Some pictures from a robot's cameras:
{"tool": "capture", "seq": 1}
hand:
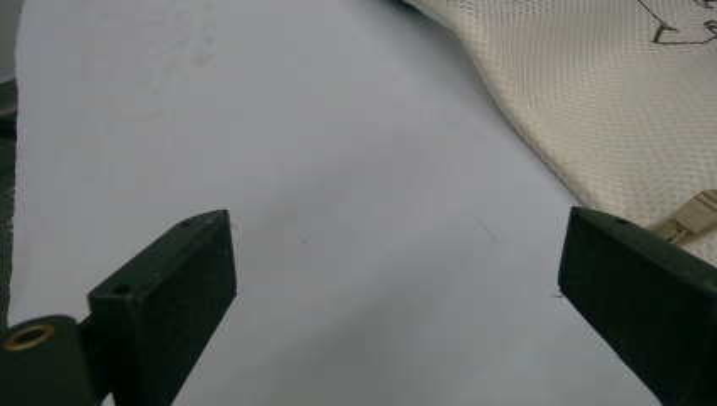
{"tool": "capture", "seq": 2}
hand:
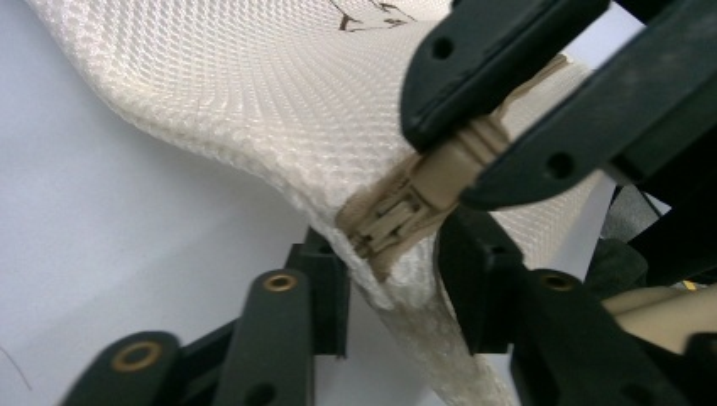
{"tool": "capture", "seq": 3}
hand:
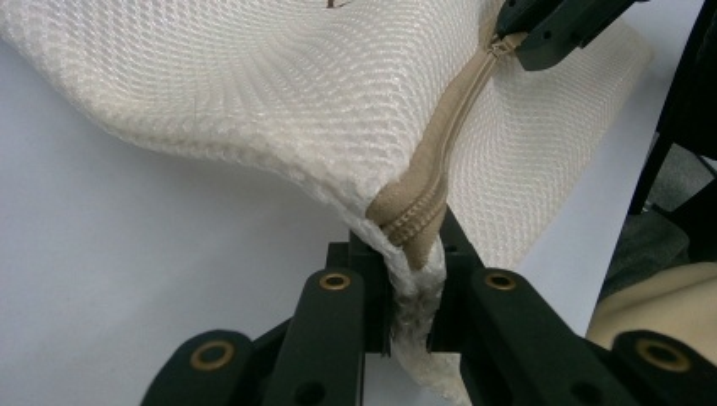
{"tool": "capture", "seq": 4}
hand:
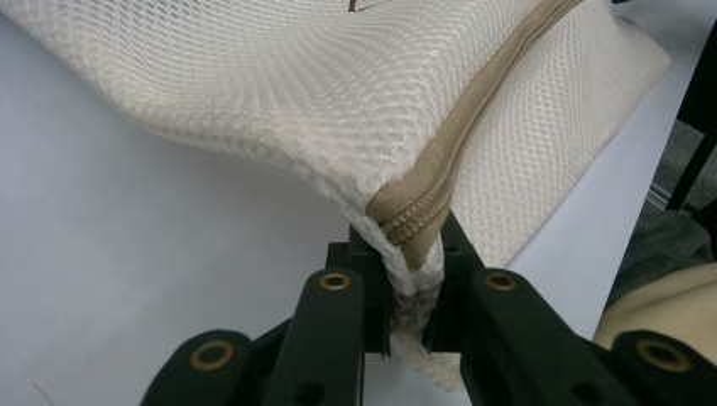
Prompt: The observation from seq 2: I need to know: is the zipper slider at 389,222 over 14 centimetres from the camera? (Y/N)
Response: N

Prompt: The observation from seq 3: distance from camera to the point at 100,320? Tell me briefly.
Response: 10.4 centimetres, roughly.

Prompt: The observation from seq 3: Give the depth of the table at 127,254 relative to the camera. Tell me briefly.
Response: About 11.4 centimetres.

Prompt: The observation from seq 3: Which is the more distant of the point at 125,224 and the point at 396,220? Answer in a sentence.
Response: That would be the point at 125,224.

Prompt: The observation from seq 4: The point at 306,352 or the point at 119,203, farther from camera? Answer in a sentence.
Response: I think the point at 119,203.

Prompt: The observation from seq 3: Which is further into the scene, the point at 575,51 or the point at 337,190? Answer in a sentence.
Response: The point at 575,51 is the farther one.

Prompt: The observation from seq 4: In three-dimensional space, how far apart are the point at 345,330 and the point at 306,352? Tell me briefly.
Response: Roughly 0.7 centimetres in a straight line.

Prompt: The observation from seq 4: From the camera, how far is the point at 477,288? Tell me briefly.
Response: Looks like 6.7 centimetres.

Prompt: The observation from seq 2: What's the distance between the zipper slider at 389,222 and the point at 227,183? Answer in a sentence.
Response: That's roughly 7.9 centimetres.

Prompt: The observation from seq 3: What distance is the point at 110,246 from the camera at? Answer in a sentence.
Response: Its depth is about 11.4 centimetres.

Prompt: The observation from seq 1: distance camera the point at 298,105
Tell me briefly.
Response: 21.3 centimetres, roughly.

